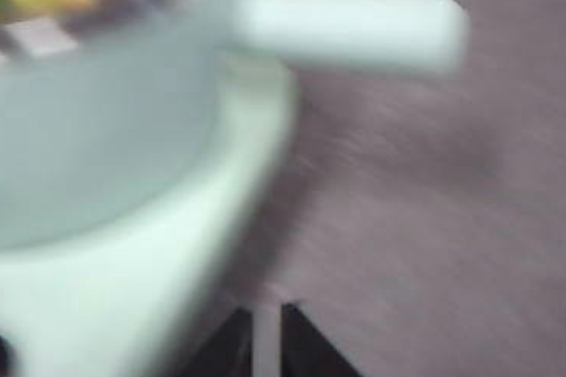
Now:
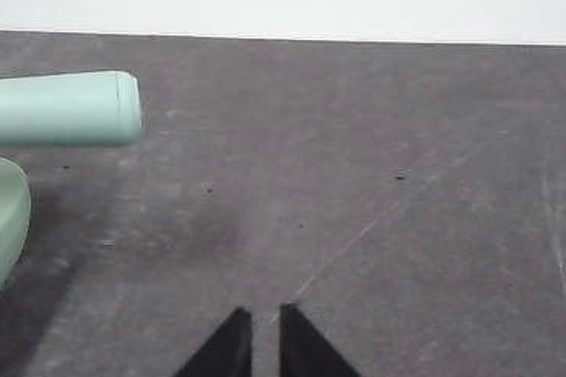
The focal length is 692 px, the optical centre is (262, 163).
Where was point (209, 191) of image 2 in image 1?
[461, 100]
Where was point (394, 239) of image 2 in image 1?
out of view
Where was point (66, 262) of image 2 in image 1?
[310, 162]
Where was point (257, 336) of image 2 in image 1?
[511, 286]
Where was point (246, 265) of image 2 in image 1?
[501, 198]
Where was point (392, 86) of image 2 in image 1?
out of view
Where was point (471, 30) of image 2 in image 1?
out of view
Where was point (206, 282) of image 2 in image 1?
[456, 211]
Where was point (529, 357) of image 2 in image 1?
out of view
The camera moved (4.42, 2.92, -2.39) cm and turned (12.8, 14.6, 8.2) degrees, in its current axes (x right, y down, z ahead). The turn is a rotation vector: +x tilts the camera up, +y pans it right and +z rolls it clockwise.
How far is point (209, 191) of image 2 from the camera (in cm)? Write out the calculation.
Same point in image 1: (461, 100)
Lens distortion: small
Without the rotation = (461, 100) rotated by (-12.8, -14.6, -8.2) degrees = (280, 241)
Parallax in x = 280 - 209 = 71 px
Pixels from centre = 280 - 262 = 18 px
Depth = (focal length * move right - pixels from centre * move ahead) / parallax = (692 * 4.42 - 18 * (-2.39)) / 71 = (3058.64 - (-43.02)) / 71 = 3101.66 / 71 = 43.7 cm
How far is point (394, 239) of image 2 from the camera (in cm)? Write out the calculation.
Same point in image 1: out of view, so can't triangulate
Depth by eye ≈ 39.5 cm
